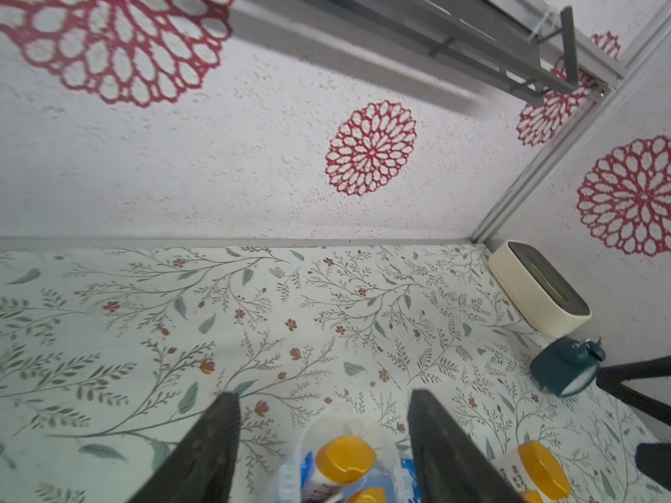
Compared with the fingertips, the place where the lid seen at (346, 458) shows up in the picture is lower.
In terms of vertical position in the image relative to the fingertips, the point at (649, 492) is further down.
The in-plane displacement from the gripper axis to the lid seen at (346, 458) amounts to 1.0cm to the right and 14.6cm down.
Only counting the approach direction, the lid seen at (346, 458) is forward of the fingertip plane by 6.5cm.
